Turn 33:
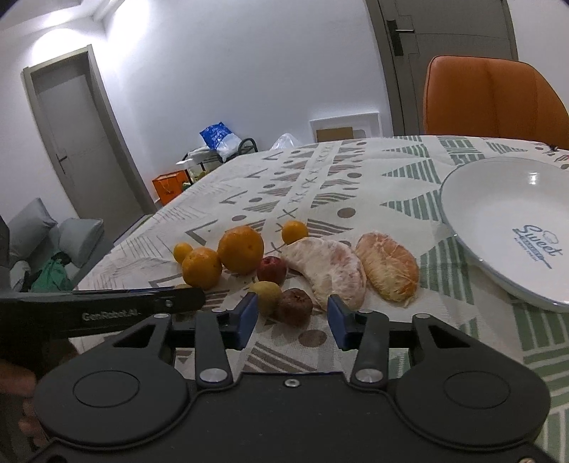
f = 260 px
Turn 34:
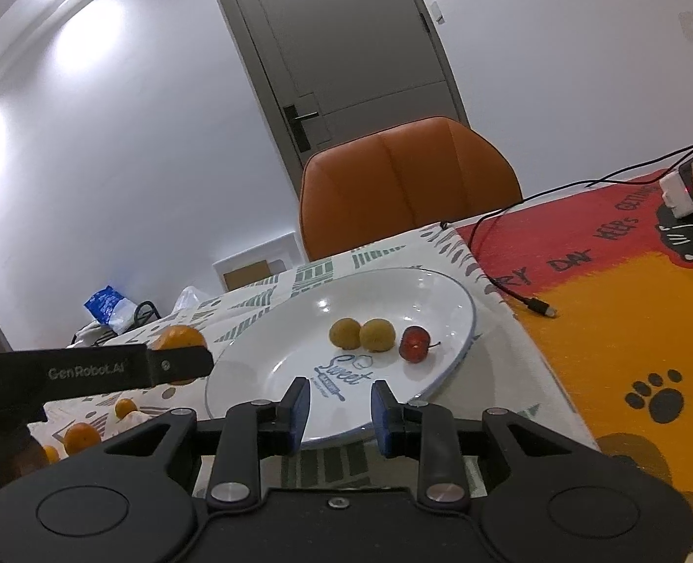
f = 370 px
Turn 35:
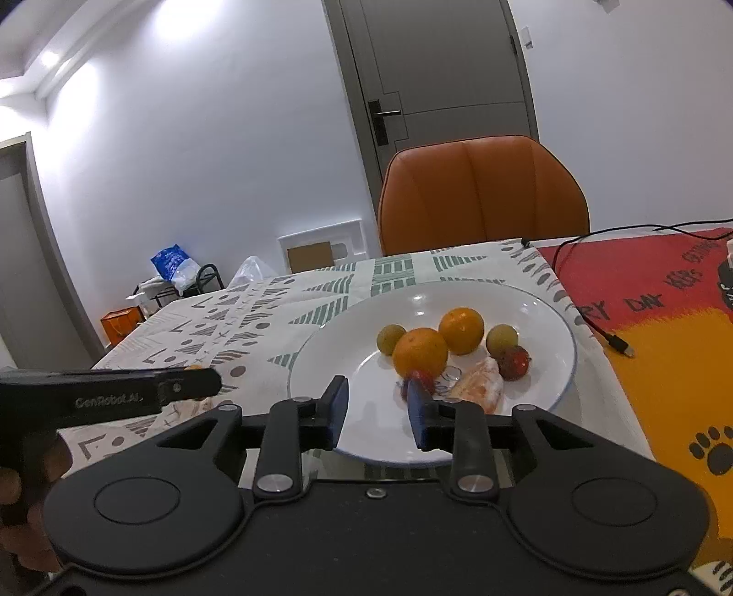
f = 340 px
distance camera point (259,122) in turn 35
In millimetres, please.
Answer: 1520
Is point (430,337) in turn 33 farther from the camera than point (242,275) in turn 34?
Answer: no
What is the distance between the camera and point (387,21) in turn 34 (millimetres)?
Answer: 1399
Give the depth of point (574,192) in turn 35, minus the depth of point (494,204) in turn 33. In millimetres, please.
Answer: 432
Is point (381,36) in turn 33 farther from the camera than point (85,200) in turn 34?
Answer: no
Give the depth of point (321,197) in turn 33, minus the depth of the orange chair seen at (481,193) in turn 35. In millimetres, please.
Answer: -437
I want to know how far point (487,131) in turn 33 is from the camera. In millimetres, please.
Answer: 523
